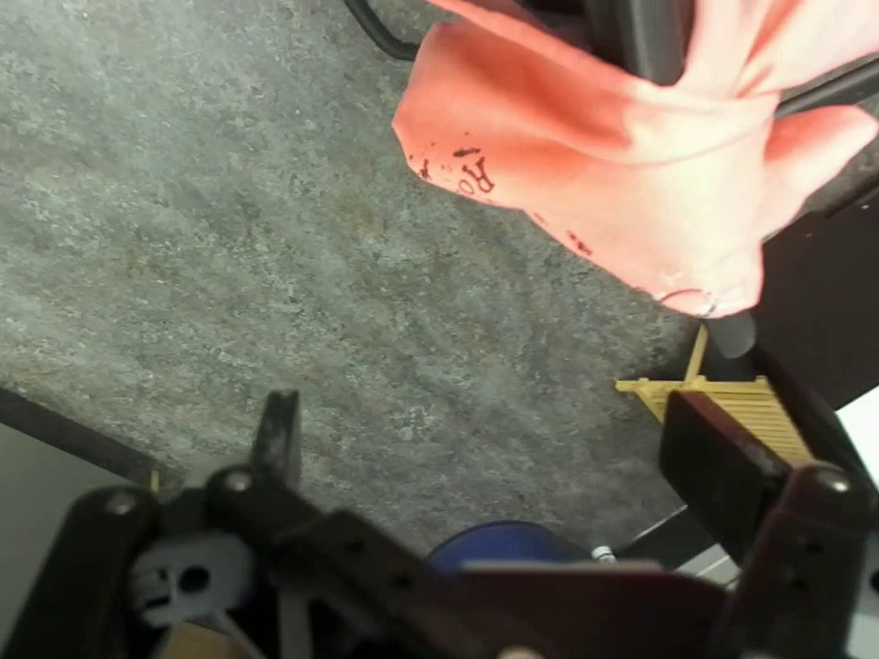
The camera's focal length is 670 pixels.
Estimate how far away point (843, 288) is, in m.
1.42
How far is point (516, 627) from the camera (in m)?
0.07
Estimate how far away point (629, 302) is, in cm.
159.7
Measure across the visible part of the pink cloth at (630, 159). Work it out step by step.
Actual size ~ 24.6 cm
Opposite edges: (406, 159), (851, 159)
Apparent size = 851 - 406 = 445 px
